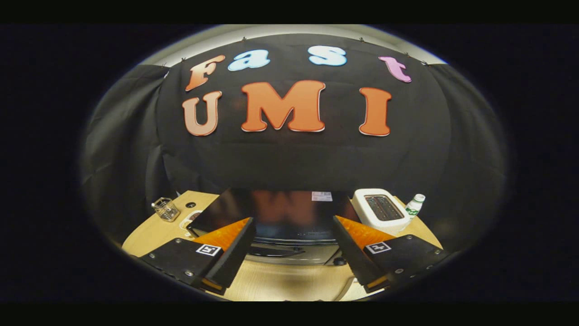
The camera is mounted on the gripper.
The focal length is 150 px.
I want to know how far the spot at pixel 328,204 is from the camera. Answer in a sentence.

Along the camera's viewing axis, the spot at pixel 328,204 is 347 mm out.

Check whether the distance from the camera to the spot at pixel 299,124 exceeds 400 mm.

yes

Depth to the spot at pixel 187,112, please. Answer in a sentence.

The spot at pixel 187,112 has a depth from the camera of 695 mm.

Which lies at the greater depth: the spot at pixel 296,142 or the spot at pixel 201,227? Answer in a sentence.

Looking at the spot at pixel 296,142 and the spot at pixel 201,227, the one further back is the spot at pixel 296,142.

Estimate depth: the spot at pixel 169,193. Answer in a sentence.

The spot at pixel 169,193 appears at a camera distance of 853 mm.

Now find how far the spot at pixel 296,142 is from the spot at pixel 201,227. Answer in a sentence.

The spot at pixel 201,227 and the spot at pixel 296,142 are 580 mm apart.

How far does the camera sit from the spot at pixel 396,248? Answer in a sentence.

The spot at pixel 396,248 appears at a camera distance of 63 mm.

